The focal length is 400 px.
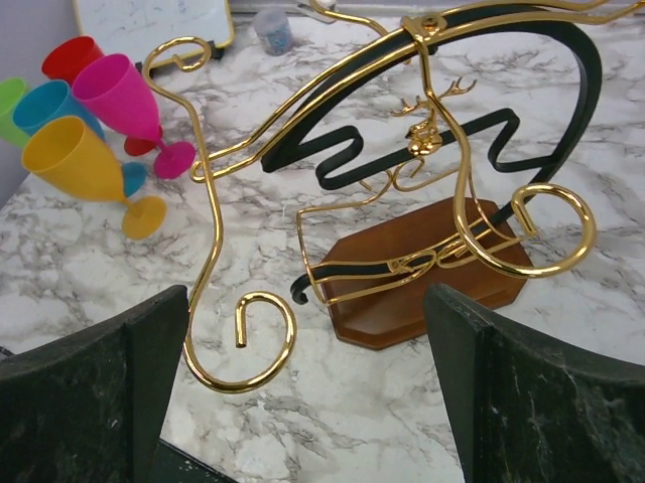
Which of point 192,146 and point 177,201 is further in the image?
point 192,146

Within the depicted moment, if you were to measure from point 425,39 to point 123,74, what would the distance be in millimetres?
483

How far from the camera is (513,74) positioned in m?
0.538

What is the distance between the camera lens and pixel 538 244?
42.0 centimetres

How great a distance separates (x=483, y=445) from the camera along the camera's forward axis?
0.099 metres

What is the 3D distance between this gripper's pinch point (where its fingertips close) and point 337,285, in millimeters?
297

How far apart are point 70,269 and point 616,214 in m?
0.708

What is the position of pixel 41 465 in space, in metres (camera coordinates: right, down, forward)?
(-0.051, 0.040, 0.071)

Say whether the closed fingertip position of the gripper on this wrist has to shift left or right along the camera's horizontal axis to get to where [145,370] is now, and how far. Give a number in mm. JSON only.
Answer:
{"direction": "left", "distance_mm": 43}

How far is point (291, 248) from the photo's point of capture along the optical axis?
49.9cm

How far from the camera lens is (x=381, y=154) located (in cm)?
53.0

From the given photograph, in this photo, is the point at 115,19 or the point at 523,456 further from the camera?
the point at 115,19

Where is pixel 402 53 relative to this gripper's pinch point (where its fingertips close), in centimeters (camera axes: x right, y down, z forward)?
(4.5, -11.0, 4.1)

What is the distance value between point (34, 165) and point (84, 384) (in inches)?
19.17

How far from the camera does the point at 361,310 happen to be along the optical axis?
42.2 centimetres

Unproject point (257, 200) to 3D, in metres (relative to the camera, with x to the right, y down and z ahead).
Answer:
(-0.093, -0.059, 0.549)

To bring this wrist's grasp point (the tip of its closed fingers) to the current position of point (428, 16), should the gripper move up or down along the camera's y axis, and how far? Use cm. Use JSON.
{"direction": "up", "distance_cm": 12.8}

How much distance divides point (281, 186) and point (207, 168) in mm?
340

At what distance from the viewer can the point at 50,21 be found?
2.416 ft

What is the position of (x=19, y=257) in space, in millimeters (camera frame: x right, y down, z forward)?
(-485, 22, 623)

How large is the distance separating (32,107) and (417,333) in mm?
570

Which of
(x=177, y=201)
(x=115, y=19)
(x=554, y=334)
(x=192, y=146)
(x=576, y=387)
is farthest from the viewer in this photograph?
(x=115, y=19)

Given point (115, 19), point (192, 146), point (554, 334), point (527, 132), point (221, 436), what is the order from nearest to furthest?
point (554, 334)
point (221, 436)
point (527, 132)
point (192, 146)
point (115, 19)

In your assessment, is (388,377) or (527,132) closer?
(388,377)

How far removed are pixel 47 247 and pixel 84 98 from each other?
0.255 m

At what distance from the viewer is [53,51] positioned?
560mm

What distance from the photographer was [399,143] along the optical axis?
53.2 cm
